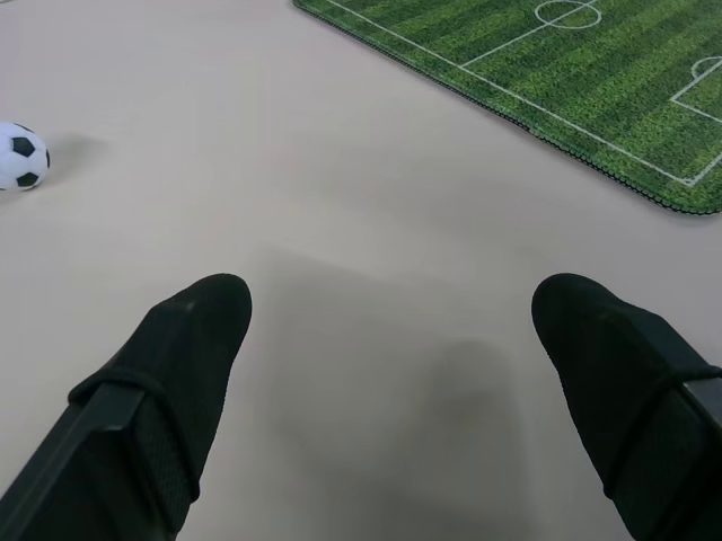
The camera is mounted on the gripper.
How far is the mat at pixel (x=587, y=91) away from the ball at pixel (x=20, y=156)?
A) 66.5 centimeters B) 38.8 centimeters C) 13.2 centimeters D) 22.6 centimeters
D) 22.6 centimeters
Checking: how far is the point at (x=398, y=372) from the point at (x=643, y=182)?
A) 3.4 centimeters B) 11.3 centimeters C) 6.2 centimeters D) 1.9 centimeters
B) 11.3 centimeters
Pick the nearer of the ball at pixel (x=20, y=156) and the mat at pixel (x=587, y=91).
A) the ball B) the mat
A) the ball
